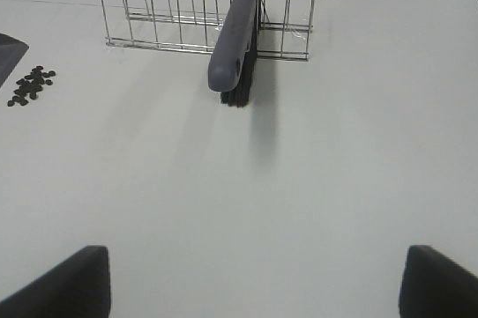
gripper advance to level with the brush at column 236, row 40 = 34.6 cm
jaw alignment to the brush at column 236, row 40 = left: 1.3 cm; up: 2.9 cm
